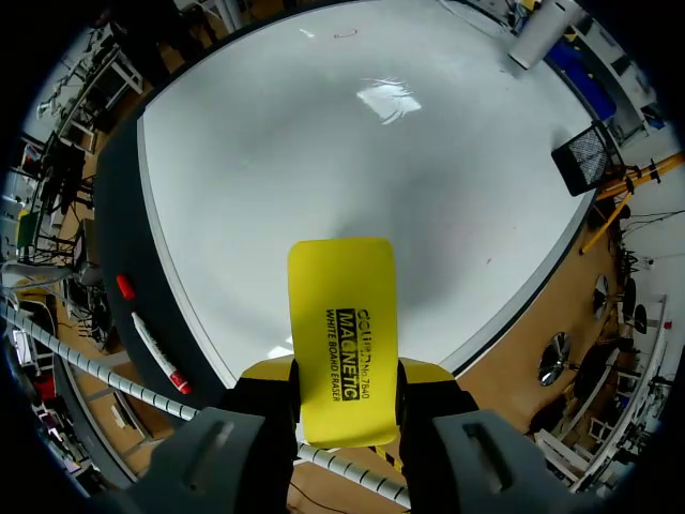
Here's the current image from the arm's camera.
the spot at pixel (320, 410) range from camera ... 3 inches
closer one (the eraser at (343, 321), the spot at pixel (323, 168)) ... the eraser at (343, 321)
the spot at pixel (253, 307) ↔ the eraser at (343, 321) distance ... 5 inches
